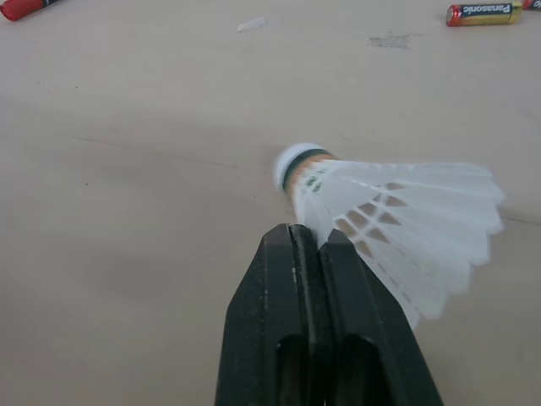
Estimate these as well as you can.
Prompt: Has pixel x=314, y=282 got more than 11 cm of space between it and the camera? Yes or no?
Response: no

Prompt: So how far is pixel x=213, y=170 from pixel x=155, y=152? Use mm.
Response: Somewhere around 38 mm.

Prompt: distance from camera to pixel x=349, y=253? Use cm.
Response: It's about 7.2 cm away.

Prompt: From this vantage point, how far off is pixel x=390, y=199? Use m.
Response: 0.125 m.

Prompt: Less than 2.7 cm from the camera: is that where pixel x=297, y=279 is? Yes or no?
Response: no

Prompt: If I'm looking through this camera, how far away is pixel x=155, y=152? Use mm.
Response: Somewhere near 182 mm.

